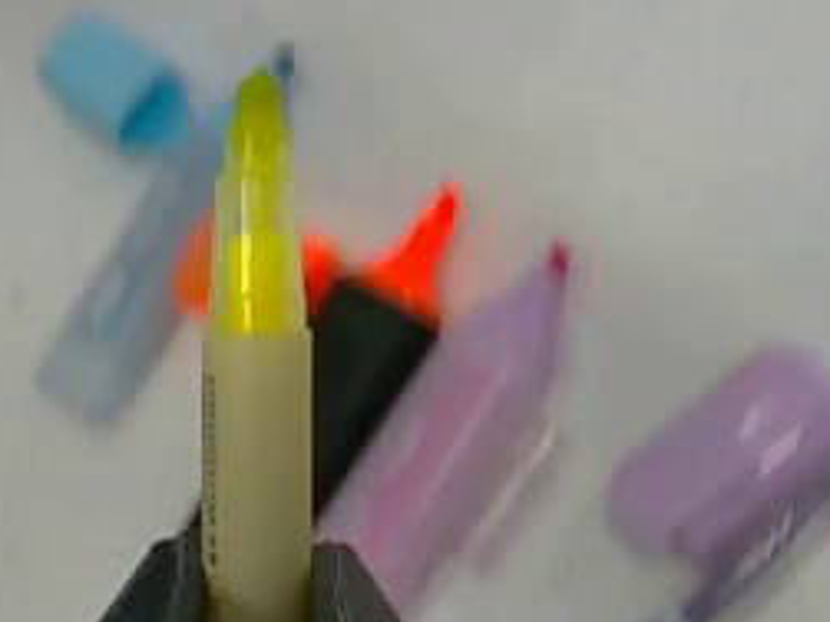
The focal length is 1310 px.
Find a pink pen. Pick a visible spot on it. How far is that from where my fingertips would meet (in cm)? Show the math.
Where the fingertips would meet: at (255, 518), depth ≈ 14.9 cm
Pink pen: at (434, 464), depth ≈ 25.8 cm
Ahead = object depth - fingertip depth = 25.8 - 14.9 = 10.9 cm
Right of the fingertips ≈ 3.5 cm
Down from the fingertips ≈ 0.3 cm
Total distance = √(ahead² + right² + down²) = √(10.9² + 3.5² + 0.3²) = 11.5 cm
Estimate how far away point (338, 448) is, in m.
0.269
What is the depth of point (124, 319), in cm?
30.4
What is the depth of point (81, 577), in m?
0.298
